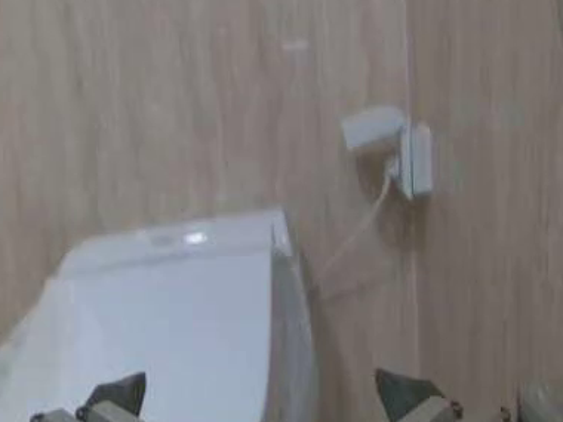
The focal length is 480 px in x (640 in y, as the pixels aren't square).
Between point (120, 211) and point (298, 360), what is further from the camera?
point (120, 211)

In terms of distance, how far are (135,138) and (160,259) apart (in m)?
0.357

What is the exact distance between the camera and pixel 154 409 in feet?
1.827

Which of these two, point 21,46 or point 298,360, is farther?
point 21,46

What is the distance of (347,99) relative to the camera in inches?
38.52

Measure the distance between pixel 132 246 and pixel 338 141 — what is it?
0.435 metres

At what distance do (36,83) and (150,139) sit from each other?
26.8 cm

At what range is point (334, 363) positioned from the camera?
1.003 meters

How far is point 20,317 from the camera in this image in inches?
41.22

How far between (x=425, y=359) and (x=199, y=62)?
2.107 ft

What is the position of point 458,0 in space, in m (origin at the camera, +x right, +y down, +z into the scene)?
(0.264, -0.236, 0.751)

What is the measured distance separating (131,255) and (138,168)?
0.285 m

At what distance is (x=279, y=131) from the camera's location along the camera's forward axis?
0.992m

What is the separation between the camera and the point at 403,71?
0.970m

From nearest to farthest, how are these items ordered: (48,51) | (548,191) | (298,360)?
1. (548,191)
2. (298,360)
3. (48,51)

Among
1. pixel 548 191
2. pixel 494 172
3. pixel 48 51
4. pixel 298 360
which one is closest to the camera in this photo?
pixel 548 191

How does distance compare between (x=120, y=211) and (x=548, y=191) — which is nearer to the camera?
(x=548, y=191)

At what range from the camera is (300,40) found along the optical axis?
38.47 inches

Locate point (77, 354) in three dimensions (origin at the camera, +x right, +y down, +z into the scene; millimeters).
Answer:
(-281, 148, 631)

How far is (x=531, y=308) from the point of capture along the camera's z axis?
541 mm

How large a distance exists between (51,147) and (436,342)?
85.1 cm

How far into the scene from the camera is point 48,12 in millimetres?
999

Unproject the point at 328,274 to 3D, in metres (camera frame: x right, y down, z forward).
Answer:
(0.093, 0.100, 0.996)
